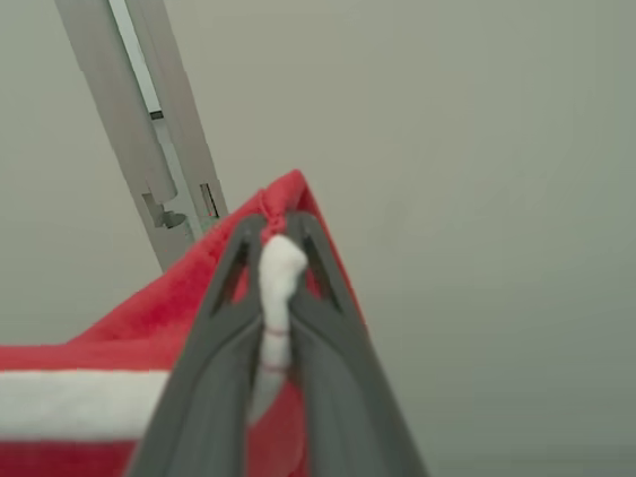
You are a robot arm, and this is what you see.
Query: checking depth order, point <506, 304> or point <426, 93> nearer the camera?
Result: Comparing point <506, 304> and point <426, 93>, the smaller distance from the camera belongs to point <426, 93>.
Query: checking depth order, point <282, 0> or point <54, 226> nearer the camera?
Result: Comparing point <282, 0> and point <54, 226>, the smaller distance from the camera belongs to point <282, 0>.
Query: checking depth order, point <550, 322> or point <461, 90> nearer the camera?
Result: Comparing point <550, 322> and point <461, 90>, the smaller distance from the camera belongs to point <461, 90>.
